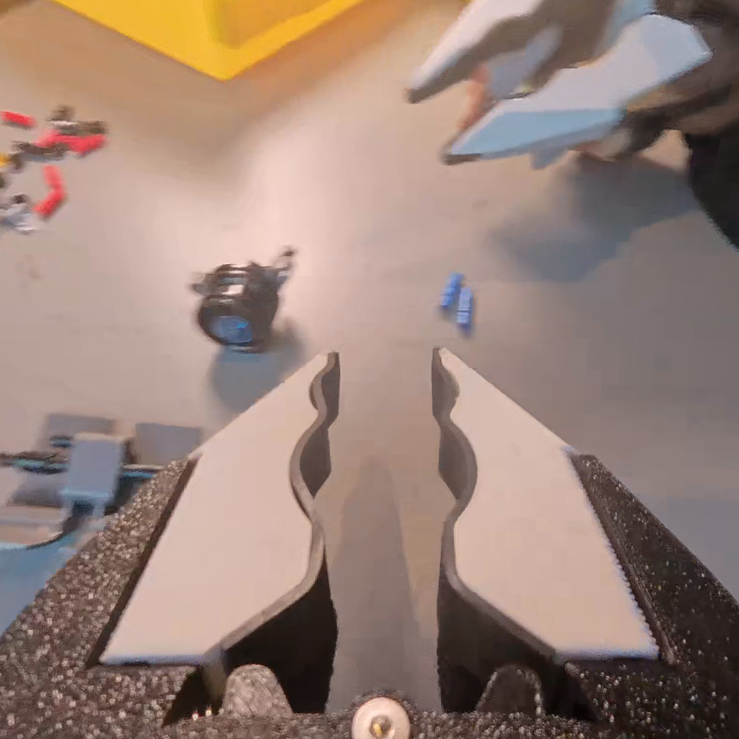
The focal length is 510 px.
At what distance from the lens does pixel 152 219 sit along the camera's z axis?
10.10 inches

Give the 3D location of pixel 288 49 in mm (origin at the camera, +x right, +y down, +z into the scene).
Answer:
(-51, -209, 357)

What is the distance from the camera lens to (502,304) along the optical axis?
23.9 cm

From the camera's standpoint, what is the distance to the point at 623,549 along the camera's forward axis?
7.3cm

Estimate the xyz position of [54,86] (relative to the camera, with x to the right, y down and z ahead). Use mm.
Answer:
(-177, -158, 313)

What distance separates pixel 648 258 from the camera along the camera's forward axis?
0.870 ft

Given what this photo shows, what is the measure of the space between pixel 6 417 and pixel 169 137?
178 millimetres

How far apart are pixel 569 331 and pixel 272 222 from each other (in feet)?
0.504

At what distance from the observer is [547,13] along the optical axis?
20.5 cm

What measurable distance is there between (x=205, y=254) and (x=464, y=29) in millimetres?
141

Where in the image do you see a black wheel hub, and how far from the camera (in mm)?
(237, 302), 191 mm

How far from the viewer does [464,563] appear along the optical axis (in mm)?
72

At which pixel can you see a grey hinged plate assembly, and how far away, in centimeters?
[80,485], 16.6 centimeters

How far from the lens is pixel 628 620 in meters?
0.063

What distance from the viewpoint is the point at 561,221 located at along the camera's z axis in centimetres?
27.8

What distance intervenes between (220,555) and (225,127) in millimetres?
286
